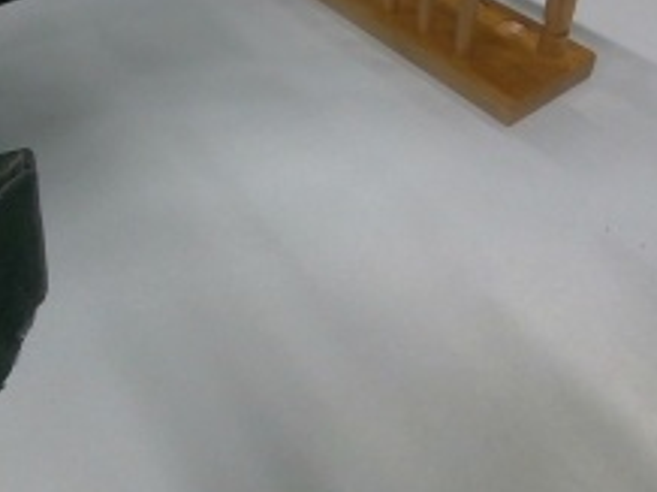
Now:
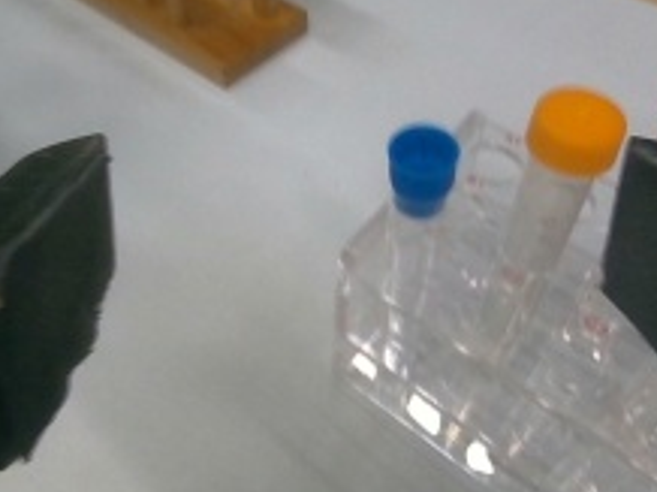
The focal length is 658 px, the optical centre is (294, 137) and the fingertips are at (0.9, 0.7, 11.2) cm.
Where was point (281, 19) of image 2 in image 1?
[567, 59]
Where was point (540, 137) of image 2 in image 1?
out of view
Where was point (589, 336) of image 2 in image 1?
out of view
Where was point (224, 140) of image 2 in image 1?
[510, 182]
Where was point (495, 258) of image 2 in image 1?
out of view
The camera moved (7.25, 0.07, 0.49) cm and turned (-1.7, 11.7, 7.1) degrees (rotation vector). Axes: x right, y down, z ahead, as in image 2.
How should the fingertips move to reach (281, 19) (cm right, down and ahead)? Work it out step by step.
In image 1: (567, 59)
Lens distortion: small
With the camera's turn undone = (567, 59) rotated by (1.7, -11.7, -7.1) degrees = (409, 21)
Shift in x = 409 - 281 = 128 px
Pixels from centre = 409 - 294 = 115 px
Depth = (focal length * move right - pixels from centre * move ahead) / shift = (658 * 7.25 - 115 * 0.49) / 128 = (4770.5 - 56.35) / 128 = 4714.15 / 128 = 36.8 cm
Right of the camera = (x - centre x) * depth / focal length = (281 - 294) * 36.8 / 658 = -0.7 cm
Down from the camera = (y - centre y) * depth / focal length = (19 - 137) * 36.8 / 658 = -6.6 cm
Offset = (right, down, depth) - fingertips = (-0.7, -6.6, 36.8) - (0.9, 0.7, 11.2) = (-1.6, -7.3, 25.6) cm
Would the fingertips close on that exact spot? no
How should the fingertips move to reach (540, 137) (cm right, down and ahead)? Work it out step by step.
In image 1: out of view, so can't triangulate
Estimated depth: about 15.3 cm
Right of the camera = (x - centre x) * depth / focal length = (540 - 294) * 15.3 / 658 = 5.7 cm
Down from the camera = (y - centre y) * depth / focal length = (137 - 137) * 15.3 / 658 = 0.0 cm
Offset = (right, down, depth) - fingertips = (5.7, 0.0, 15.3) - (0.9, 0.7, 11.2) = (4.8, -0.7, 4.1) cm
Would the fingertips close on that exact spot? no
